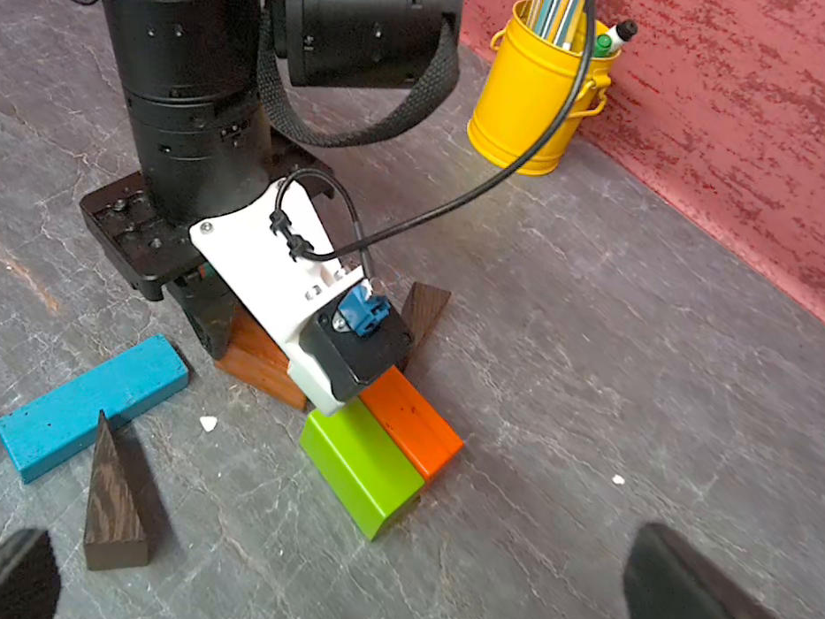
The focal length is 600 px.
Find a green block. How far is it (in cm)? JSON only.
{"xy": [351, 448], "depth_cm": 29.8}
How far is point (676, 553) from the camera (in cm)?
8.8
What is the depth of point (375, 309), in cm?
21.6
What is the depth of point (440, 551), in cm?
30.2
